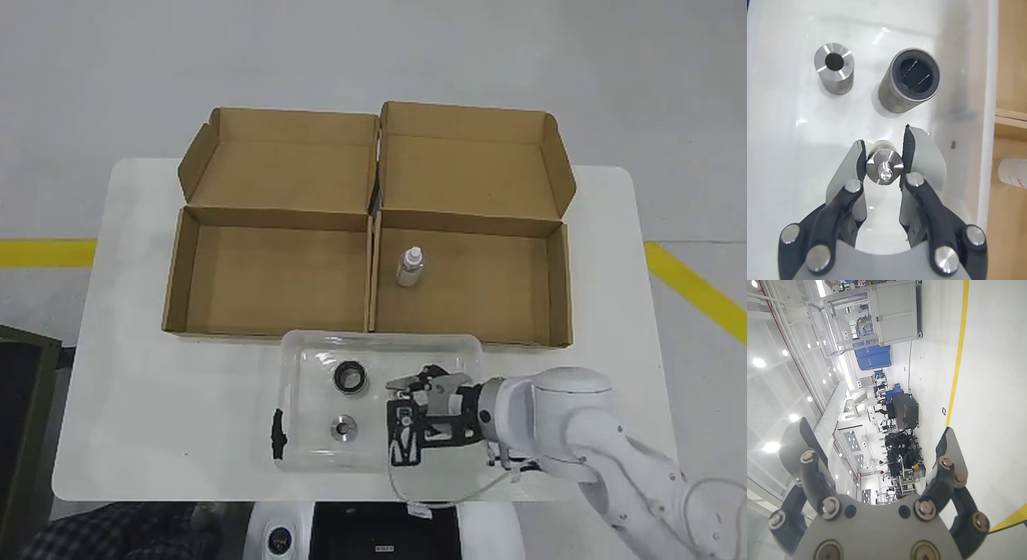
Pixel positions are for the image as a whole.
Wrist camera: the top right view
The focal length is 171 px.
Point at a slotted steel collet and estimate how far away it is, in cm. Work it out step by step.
Location: (835, 68)
Endpoints: (819, 75), (854, 61)
Apparent size = sqrt((854 - 819)^2 + (75 - 61)^2) = 38 px
Real size ≈ 3.6 cm
Distance = focal length * real size / apparent size = 171 * 3.6 / 38 = 16.2 cm
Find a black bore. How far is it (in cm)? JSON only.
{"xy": [910, 78], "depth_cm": 18.6}
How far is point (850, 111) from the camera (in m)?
0.216
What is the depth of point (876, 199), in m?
0.225
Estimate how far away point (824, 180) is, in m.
0.212
